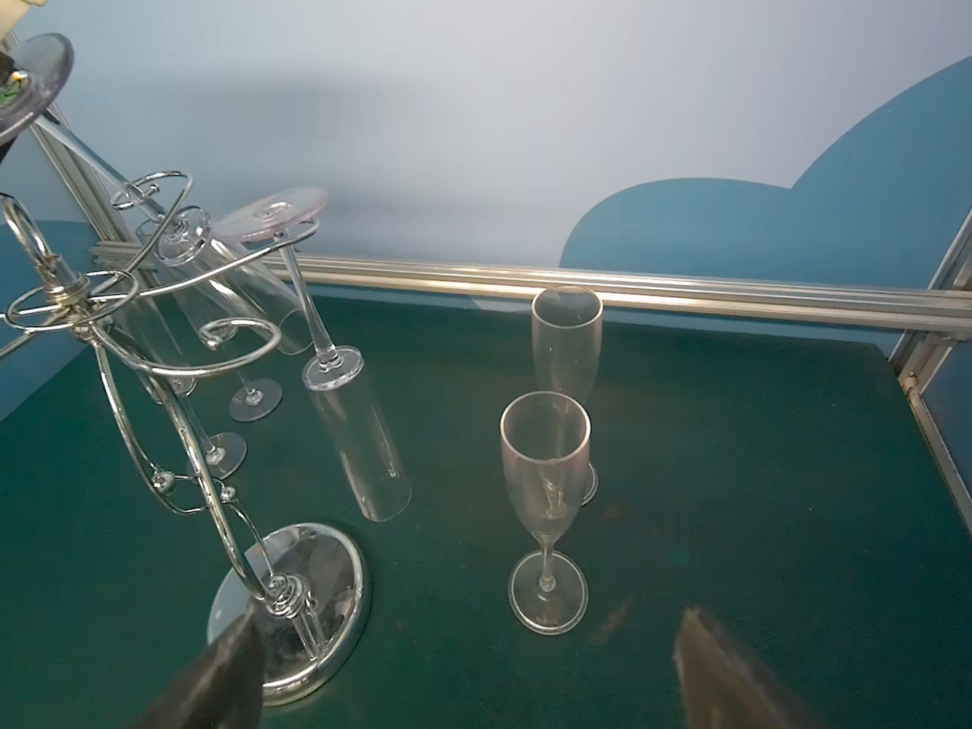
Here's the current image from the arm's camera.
Measured left/right from the fingertips, the champagne flute located at [546, 430] sits 5.9cm to the right.
In the gripper's forward direction, the gap from the tips to the champagne flute located at [546, 430] measures 20.1cm.
